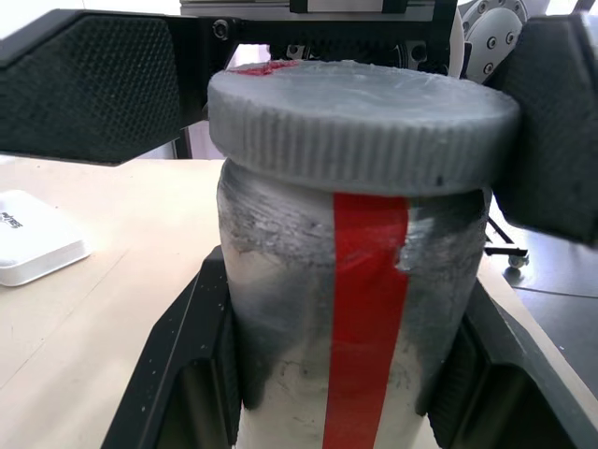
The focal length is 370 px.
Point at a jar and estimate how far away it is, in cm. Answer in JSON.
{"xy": [355, 309], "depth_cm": 5.5}
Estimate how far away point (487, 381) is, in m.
0.058
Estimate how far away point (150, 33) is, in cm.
6.8
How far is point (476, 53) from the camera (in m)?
0.186
